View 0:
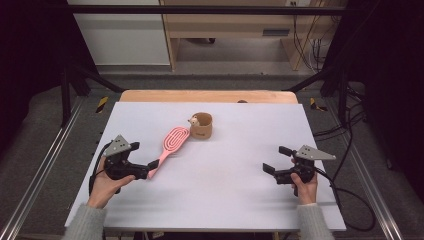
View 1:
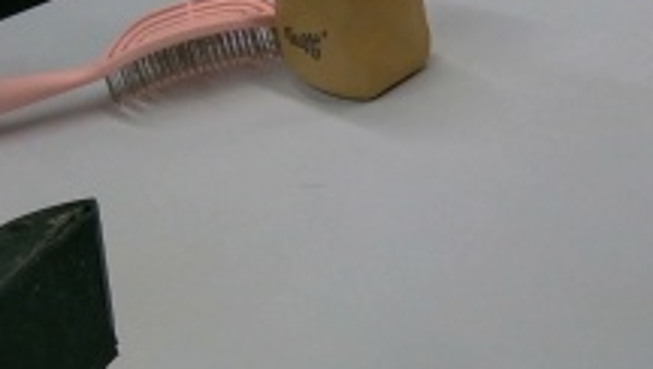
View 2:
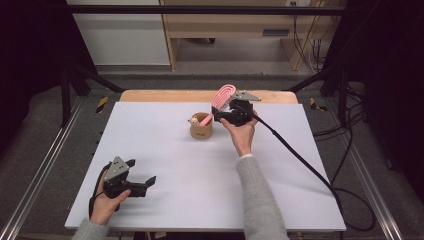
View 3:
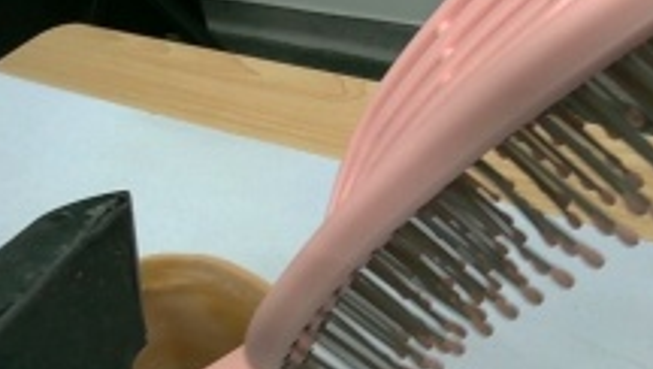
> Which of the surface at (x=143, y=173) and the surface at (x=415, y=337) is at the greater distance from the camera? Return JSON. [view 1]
{"value": "surface at (x=143, y=173)"}
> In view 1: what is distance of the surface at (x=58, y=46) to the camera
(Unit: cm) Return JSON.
{"value_cm": 51.2}
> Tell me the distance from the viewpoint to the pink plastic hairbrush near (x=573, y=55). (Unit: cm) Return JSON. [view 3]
{"value_cm": 7.5}
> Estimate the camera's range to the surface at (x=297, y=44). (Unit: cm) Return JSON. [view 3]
{"value_cm": 160.5}
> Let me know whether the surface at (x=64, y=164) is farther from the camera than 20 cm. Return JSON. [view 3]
{"value": true}
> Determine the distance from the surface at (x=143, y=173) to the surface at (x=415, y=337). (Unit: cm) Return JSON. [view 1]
{"value_cm": 17.7}
